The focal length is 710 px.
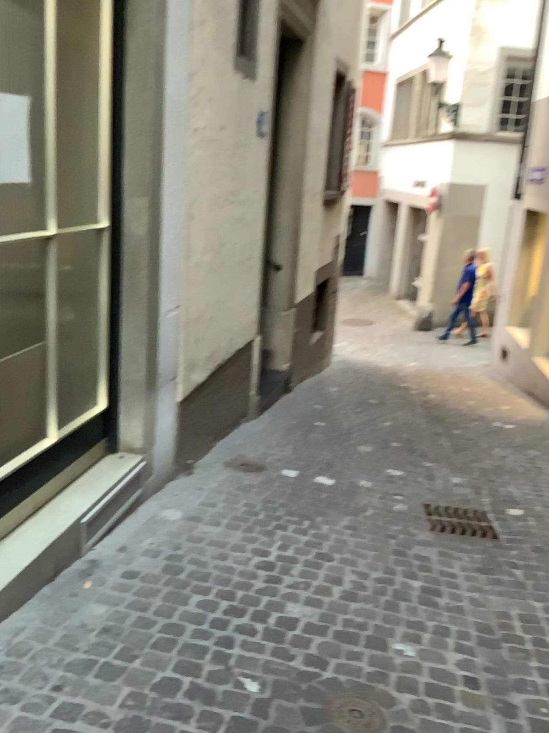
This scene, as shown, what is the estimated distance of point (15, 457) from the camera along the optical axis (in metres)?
2.65

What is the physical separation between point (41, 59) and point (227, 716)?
2141 millimetres

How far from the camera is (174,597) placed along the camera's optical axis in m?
2.66

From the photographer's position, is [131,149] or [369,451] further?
[369,451]

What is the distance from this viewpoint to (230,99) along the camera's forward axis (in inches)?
146

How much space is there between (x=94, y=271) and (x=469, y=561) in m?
2.18

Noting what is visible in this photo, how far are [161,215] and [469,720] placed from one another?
2296mm

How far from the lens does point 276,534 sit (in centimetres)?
335

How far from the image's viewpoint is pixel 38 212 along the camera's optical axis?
8.55 ft

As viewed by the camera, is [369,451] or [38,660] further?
[369,451]

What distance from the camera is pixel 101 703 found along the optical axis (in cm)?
206

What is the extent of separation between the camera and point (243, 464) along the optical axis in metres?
4.22

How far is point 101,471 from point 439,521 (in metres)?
1.80

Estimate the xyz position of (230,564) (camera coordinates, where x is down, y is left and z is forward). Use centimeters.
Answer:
(82, 18, 298)

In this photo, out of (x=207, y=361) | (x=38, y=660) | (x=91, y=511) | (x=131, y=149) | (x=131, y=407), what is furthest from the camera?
(x=207, y=361)

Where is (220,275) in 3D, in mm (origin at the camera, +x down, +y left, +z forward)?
(-516, 305, 4008)

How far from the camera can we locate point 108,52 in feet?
9.15

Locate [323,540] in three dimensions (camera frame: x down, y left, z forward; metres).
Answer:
(0.82, -0.23, 3.36)

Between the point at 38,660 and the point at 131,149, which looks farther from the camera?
the point at 131,149

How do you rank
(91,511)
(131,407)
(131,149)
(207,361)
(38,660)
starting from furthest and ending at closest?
(207,361)
(131,407)
(131,149)
(91,511)
(38,660)

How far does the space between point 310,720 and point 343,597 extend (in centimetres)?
77

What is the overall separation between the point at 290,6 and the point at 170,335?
278 centimetres

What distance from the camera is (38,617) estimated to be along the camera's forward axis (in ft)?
7.94
